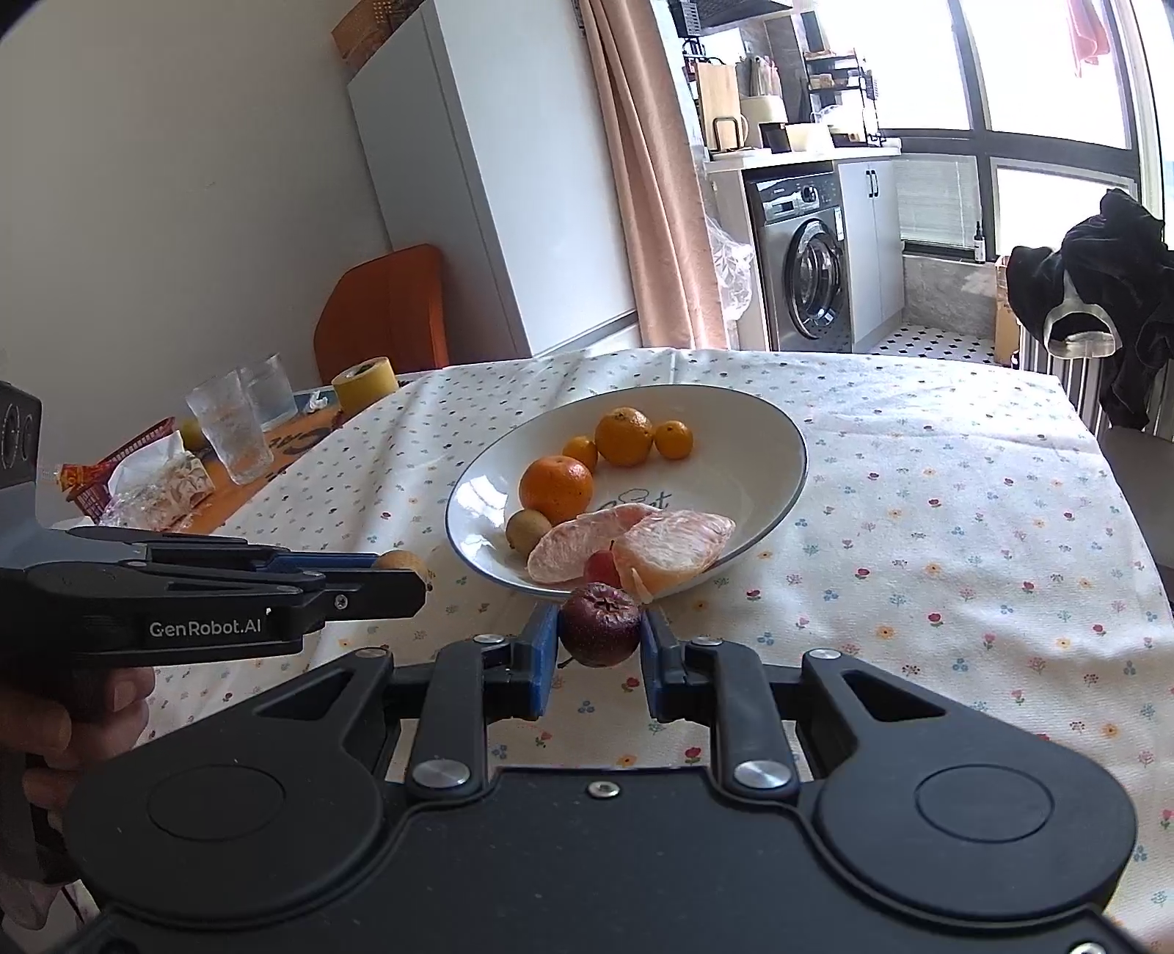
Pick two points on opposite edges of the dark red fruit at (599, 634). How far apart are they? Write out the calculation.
True size ≈ 2.1 cm
Endpoints: (599, 583), (599, 667)
Size in the image = 667 − 583 = 84 px
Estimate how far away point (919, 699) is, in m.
0.068
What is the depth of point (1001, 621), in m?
0.193
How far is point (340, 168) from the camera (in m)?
1.177
